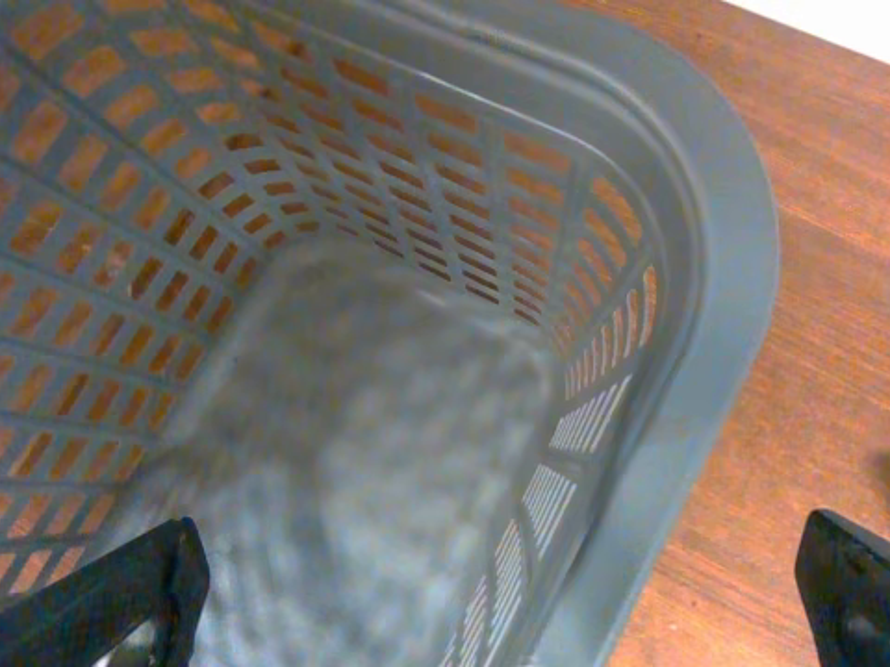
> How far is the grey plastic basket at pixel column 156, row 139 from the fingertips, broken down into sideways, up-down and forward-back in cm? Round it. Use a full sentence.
Reaching the grey plastic basket at pixel column 156, row 139 means the fingers travel 17 cm left, 3 cm up and 24 cm forward.
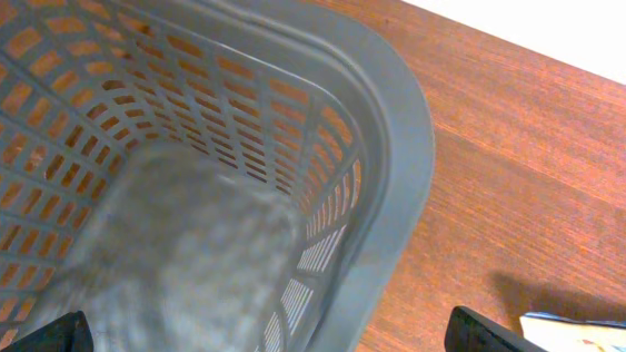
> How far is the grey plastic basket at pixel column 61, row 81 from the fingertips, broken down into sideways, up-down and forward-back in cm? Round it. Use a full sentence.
Reaching the grey plastic basket at pixel column 61, row 81 means the fingers travel 17 cm left, 3 cm up and 24 cm forward.
